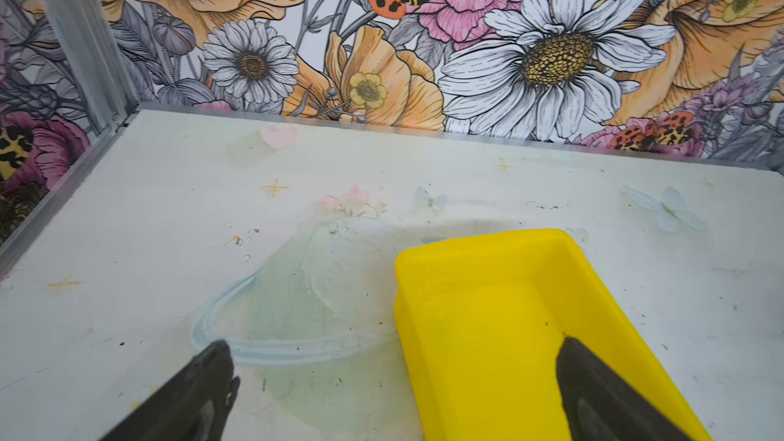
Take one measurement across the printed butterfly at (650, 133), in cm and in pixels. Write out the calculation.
Actual span ≈ 13.9 cm
Edges: (611, 143), (689, 125)
Apparent span = sqrt((689 - 611)^2 + (143 - 125)^2) = 80 px
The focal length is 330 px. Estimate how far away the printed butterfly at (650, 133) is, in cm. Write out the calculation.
Distance from the camera = focal length * actual span / apparent span = 330 * 13.9 / 80 = 57.3 cm
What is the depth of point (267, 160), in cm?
43.0
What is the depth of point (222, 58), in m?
0.47
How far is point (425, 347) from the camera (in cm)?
22.6
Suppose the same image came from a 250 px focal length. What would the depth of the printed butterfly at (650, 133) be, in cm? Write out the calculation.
Distance from the camera = focal length * actual span / apparent span = 250 * 13.9 / 80 = 43.4 cm
